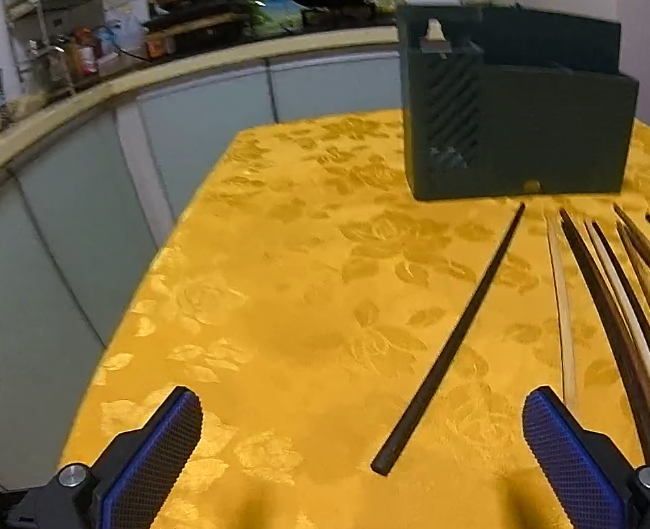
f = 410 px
The yellow floral cloth near (295,305) is at a depth of 9.7 inches.
A string stretched from the yellow floral cloth near (295,305) to the spot at (514,0) would measure 51.5 inches.
Of the spot at (311,214) and the spot at (563,454), the one with the larger depth is the spot at (311,214).
